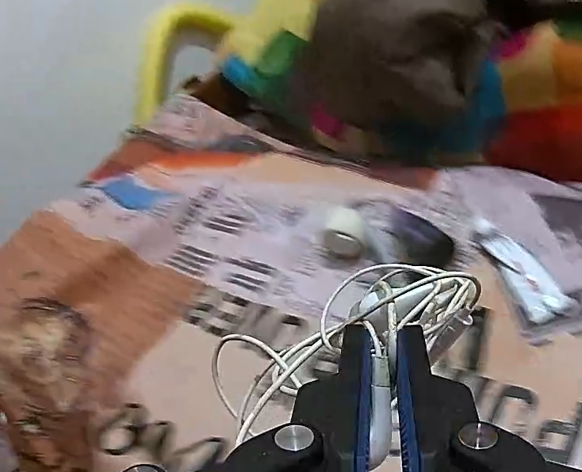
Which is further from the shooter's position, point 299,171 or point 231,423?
point 299,171

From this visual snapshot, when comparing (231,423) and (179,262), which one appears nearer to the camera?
(231,423)

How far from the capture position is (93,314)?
18.72 inches

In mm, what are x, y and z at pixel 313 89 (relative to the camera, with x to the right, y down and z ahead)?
(22, -161, 521)

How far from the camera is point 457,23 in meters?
0.391

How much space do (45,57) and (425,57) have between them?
1.109 metres

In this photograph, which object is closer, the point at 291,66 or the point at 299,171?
the point at 299,171

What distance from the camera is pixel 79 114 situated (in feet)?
4.094

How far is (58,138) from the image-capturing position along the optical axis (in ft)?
4.010

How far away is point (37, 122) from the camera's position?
1166 mm

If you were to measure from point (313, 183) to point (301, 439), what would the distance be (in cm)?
43.6

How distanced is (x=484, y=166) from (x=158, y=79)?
1.083 m

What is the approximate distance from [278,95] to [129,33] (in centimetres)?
77.7

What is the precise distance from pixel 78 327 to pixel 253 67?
1.699 feet

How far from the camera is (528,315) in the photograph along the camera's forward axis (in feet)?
0.980

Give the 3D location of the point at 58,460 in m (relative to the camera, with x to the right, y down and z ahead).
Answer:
(-0.248, 0.228, 0.425)

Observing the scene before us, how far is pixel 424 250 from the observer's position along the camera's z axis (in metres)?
0.327

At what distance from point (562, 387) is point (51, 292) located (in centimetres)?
48.1

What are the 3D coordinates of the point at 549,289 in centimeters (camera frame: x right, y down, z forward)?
(17.7, 3.8, 30.1)

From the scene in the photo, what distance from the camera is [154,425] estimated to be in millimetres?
353

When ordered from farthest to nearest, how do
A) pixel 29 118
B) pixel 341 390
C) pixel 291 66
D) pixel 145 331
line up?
pixel 29 118, pixel 291 66, pixel 145 331, pixel 341 390

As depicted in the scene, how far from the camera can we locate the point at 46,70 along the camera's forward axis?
1.137 m

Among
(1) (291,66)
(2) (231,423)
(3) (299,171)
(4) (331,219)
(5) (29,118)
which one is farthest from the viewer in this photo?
(5) (29,118)
